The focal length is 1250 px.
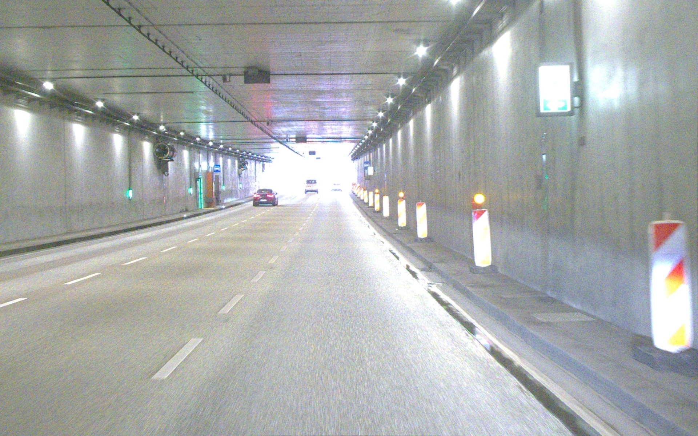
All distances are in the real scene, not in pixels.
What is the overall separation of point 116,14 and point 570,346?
14964 millimetres

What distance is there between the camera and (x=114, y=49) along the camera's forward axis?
1196 inches

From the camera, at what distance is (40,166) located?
3905cm

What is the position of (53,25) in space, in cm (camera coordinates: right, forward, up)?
(-607, 2583, 387)

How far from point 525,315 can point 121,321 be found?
500cm

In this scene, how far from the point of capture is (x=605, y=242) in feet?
47.4

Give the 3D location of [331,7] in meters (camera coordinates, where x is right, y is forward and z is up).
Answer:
(-0.30, 23.85, 3.93)

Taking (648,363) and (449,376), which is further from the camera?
(449,376)

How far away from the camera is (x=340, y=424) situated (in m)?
8.60

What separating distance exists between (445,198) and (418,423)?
93.3 ft

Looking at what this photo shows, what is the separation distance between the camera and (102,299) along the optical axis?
18.6 metres

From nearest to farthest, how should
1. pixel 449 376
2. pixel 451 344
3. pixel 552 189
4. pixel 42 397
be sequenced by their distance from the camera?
1. pixel 42 397
2. pixel 449 376
3. pixel 451 344
4. pixel 552 189

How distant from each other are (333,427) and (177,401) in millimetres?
1616

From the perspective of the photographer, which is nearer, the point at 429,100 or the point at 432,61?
the point at 432,61

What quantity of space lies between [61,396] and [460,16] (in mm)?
17253

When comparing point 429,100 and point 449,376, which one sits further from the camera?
point 429,100

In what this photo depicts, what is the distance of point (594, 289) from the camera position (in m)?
15.0

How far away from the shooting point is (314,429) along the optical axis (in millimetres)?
8440

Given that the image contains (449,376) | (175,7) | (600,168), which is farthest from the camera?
(175,7)

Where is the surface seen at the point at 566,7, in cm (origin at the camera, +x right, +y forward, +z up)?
(290, 1649, 271)

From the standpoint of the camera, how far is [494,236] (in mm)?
22878

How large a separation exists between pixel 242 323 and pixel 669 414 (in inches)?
312

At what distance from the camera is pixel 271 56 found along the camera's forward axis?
32.6 meters
